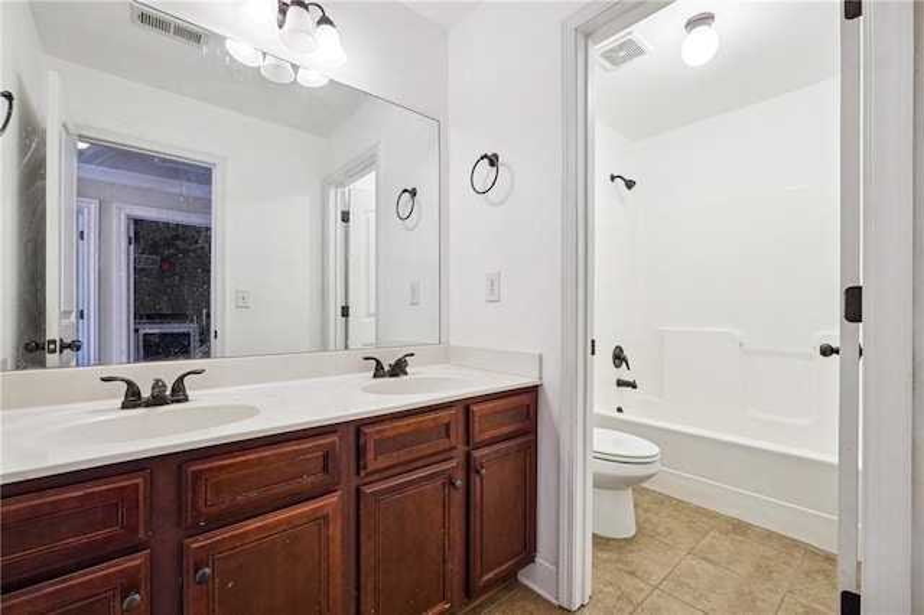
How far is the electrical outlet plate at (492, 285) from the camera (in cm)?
179.6
